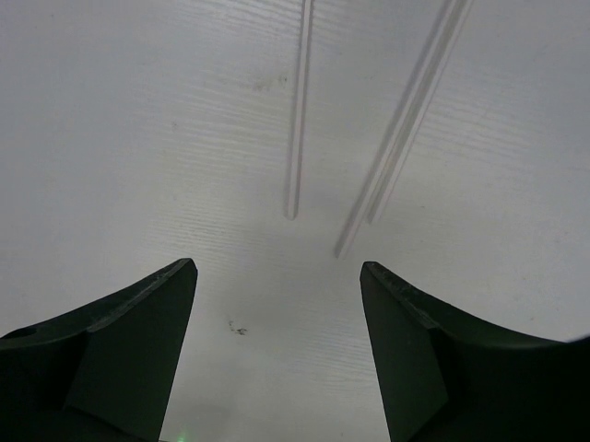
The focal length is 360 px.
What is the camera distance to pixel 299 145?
0.24 meters

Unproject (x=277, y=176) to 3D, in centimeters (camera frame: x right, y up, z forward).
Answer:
(-1.0, 3.4, 24.5)

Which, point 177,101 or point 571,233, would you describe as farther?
point 571,233

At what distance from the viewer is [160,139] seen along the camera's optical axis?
0.773 ft

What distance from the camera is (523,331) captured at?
28.9cm

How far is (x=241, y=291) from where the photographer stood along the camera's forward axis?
0.28 metres

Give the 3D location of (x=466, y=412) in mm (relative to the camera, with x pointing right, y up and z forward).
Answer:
(32, -34, 65)

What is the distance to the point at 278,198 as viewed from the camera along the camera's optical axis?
0.25 meters

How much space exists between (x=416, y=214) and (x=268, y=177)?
0.11 meters

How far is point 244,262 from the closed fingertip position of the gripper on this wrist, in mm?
122

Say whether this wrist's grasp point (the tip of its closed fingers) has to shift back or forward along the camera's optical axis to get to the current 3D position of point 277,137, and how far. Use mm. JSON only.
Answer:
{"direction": "forward", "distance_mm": 86}

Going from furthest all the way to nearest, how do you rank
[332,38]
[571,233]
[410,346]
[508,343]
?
[571,233], [332,38], [410,346], [508,343]

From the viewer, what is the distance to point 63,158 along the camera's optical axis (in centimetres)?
24.0

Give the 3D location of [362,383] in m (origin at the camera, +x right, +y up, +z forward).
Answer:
(0.061, -0.135, 0.308)

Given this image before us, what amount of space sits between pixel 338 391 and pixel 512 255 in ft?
0.59

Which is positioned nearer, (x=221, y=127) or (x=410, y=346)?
(x=410, y=346)

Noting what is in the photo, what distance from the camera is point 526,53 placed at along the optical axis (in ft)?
0.72

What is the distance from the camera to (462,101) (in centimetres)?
22.9

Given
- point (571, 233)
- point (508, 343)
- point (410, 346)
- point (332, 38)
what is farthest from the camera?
point (571, 233)

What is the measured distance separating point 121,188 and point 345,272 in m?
0.17

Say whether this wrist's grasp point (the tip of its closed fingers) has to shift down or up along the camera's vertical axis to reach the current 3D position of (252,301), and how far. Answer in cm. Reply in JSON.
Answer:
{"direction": "down", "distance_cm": 4.1}

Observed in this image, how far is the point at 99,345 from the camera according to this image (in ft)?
0.25

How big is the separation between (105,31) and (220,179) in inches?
4.35

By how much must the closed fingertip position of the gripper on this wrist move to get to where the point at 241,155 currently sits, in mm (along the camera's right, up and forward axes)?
(-28, 65, 90)

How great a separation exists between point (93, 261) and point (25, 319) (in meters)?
0.08

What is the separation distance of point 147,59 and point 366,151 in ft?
0.49

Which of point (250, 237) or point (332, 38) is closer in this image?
point (332, 38)
